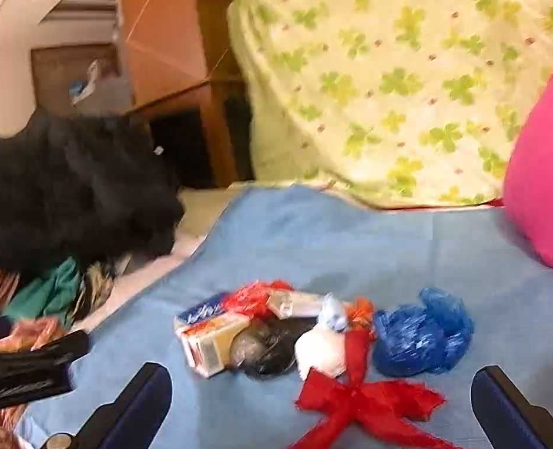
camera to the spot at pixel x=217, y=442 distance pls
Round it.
32 cm
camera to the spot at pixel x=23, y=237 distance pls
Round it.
65 cm
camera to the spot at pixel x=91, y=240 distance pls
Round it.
75 cm
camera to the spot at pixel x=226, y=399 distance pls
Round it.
38 cm
